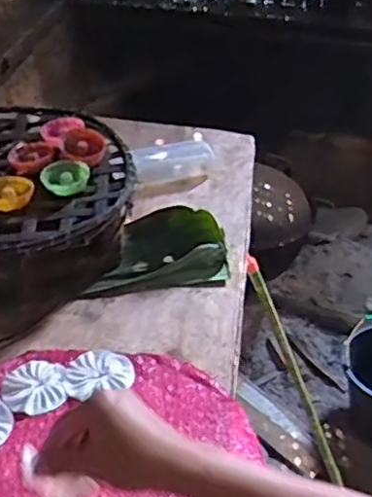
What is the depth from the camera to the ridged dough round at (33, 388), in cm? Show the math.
Edges: (0, 391), (66, 391)
True size parallel to the image plane ≈ 7.6 cm
Apparent size = 66 - 0 = 66 px
Focal length ≈ 620 px
Depth = focal length * true size / apparent size = 620 * 7.6 / 66 = 71.4 cm
